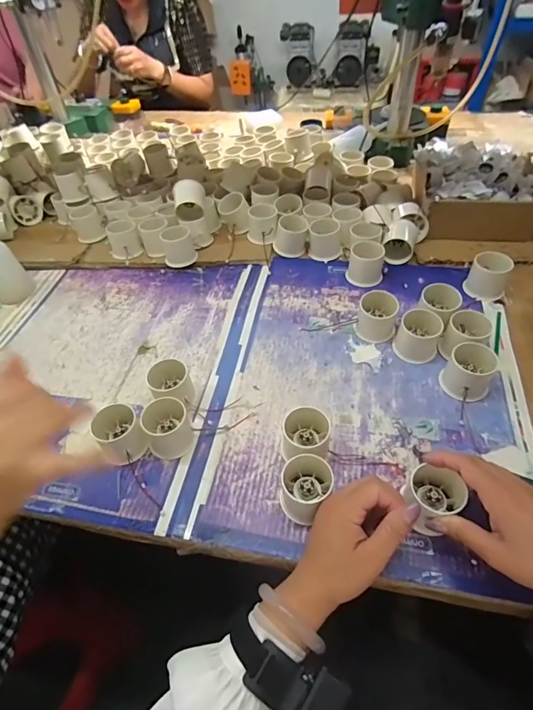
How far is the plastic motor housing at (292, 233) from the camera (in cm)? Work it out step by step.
Endpoints: (290, 214), (290, 258)
Physical size ≈ 7.7 cm
Size in the image = 258 − 214 = 44 px
Focal length ≈ 400 px
Depth = focal length × physical size / size in the image = 400 × 7.7 / 44 = 70.0 cm
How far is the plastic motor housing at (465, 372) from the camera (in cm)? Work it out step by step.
Endpoints: (483, 344), (455, 399)
Physical size ≈ 7.5 cm
Size in the image = √((483 − 455)² + (399 − 344)²) = 62 px
Depth = focal length × physical size / size in the image = 400 × 7.5 / 62 = 48.4 cm
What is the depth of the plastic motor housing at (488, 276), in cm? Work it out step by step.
Endpoints: (498, 252), (478, 300)
Physical size ≈ 7.6 cm
Size in the image = √((498 − 478)² + (300 − 252)²) = 52 px
Depth = focal length × physical size / size in the image = 400 × 7.6 / 52 = 58.5 cm
